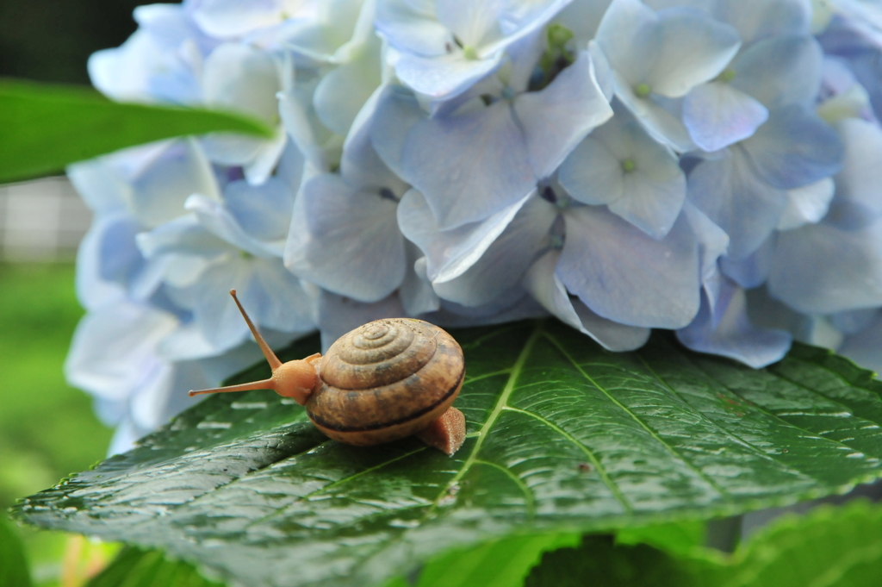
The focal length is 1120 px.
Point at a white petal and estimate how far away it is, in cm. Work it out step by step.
Position in the image: (630, 270)
Endpoints: (566, 240), (698, 300)
Span in pixels = √((698 - 566)² + (300 - 240)²) = 145 px
Physical span ≈ 2.0 cm
Depth = focal length × physical span / span in pixels = 1120 × 2.0 / 145 = 15.4 cm
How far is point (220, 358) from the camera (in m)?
0.180
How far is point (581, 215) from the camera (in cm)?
15.6
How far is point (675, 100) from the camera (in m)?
0.156
